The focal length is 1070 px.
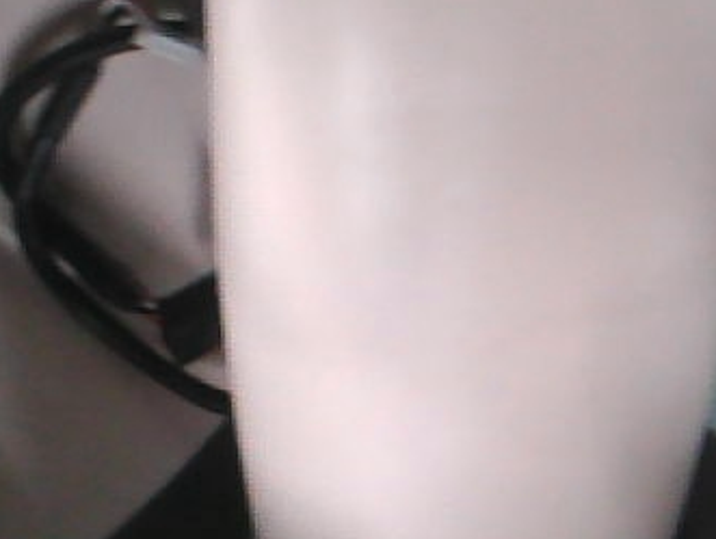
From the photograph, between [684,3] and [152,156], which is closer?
[684,3]

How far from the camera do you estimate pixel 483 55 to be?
68mm

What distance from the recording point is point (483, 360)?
76 millimetres

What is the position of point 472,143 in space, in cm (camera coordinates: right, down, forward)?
(0.8, -0.8, 7.0)

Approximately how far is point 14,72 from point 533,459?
12.5 centimetres

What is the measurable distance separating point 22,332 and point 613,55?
0.123m

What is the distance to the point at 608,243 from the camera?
7.4 centimetres

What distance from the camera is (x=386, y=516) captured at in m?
0.082

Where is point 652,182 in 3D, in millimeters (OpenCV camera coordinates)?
(21, -6, 73)

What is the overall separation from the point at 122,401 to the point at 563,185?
0.114 metres

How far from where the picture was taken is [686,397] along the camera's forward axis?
80mm

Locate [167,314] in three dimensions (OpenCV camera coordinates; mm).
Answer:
(-30, 7, 174)

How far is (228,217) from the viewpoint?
3.27 inches

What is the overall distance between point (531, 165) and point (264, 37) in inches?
0.80

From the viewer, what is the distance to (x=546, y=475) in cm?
7.7

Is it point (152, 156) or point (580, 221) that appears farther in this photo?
point (152, 156)

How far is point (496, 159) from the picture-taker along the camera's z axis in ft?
0.232

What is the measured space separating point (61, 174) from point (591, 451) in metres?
0.123

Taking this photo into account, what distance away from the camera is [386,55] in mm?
69

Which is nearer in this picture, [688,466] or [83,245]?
[688,466]
